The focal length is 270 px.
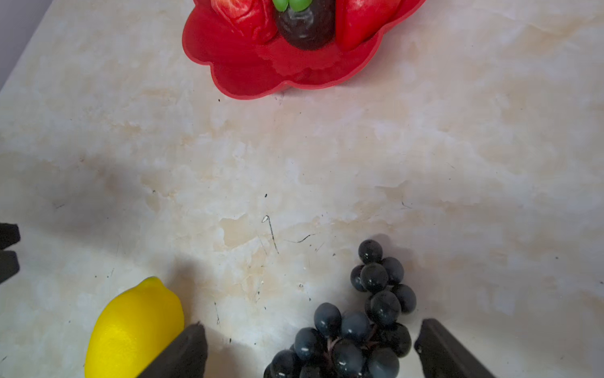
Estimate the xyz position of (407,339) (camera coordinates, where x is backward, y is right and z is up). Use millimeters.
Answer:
(-164, 64, -85)

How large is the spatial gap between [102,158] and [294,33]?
284 mm

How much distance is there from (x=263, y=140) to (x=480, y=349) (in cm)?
23.9

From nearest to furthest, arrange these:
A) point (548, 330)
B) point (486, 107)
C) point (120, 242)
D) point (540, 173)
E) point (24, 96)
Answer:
point (548, 330), point (540, 173), point (486, 107), point (120, 242), point (24, 96)

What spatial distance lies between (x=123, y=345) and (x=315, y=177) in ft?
0.61

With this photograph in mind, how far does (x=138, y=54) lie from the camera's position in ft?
1.28

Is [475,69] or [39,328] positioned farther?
[39,328]

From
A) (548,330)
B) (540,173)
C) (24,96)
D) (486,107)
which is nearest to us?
(548,330)

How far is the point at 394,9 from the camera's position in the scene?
0.23 meters

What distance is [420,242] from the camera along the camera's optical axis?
20.6cm

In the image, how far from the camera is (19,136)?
0.43 meters

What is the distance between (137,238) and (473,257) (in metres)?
0.32

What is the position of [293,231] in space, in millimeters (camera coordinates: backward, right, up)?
(-243, -7, -35)

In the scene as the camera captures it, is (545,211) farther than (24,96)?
No

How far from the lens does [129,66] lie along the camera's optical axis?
1.279 feet

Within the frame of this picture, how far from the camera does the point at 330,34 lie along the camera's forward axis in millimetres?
266

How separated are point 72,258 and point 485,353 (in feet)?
1.35

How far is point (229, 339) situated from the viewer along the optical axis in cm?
23.6

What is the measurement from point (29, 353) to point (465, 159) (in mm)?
471

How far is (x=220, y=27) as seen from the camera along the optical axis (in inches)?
12.04

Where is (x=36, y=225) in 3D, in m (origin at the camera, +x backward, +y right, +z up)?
(-0.359, -0.337, -0.044)

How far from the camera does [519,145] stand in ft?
0.66
